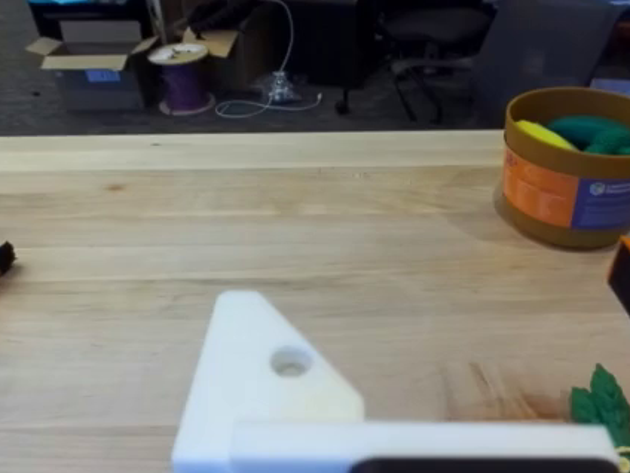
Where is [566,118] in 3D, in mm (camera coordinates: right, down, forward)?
(240, -113, 497)

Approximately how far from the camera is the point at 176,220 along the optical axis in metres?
0.529

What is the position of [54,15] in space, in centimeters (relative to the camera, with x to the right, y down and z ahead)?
(-134.7, -114.7, 292.4)

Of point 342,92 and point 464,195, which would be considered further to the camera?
point 342,92

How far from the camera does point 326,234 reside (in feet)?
1.628

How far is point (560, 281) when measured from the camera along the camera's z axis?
0.423 meters

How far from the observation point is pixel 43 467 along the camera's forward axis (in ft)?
1.085

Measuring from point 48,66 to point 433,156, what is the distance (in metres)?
2.796

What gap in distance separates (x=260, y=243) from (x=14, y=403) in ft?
0.710

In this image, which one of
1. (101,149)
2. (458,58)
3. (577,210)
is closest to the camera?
(577,210)

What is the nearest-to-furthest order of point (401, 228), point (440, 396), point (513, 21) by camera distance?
point (440, 396) < point (401, 228) < point (513, 21)

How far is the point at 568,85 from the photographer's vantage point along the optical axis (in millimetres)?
1171

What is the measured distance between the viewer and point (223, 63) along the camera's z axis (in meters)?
3.009

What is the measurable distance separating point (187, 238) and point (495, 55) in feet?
4.033

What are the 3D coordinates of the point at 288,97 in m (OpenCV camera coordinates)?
(-0.140, -0.768, 3.006)

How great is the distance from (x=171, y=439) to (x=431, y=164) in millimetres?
388

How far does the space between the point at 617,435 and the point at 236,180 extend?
42.0 centimetres

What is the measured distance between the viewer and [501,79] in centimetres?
141.9

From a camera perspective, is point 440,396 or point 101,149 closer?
point 440,396

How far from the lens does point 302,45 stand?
2.990m

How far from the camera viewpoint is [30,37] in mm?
4101

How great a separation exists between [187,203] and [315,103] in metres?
2.503

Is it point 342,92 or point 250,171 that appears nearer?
point 250,171
